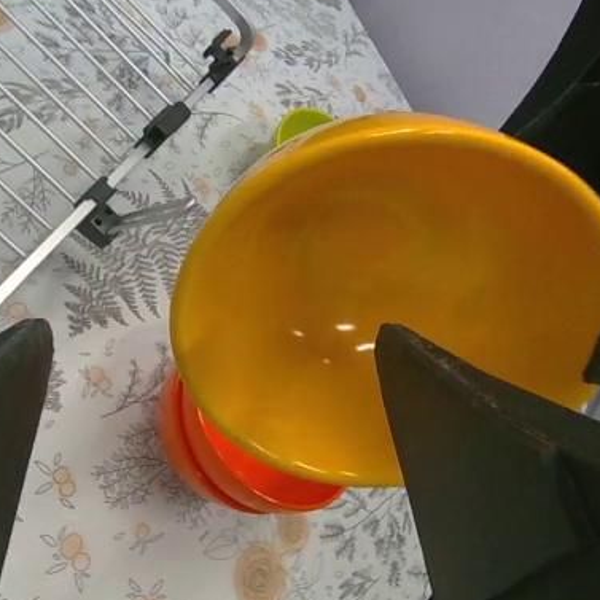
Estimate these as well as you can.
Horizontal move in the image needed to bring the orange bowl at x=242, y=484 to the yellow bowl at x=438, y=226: right.
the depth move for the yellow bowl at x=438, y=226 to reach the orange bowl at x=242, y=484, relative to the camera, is farther
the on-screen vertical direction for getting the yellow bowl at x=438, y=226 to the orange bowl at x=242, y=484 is down
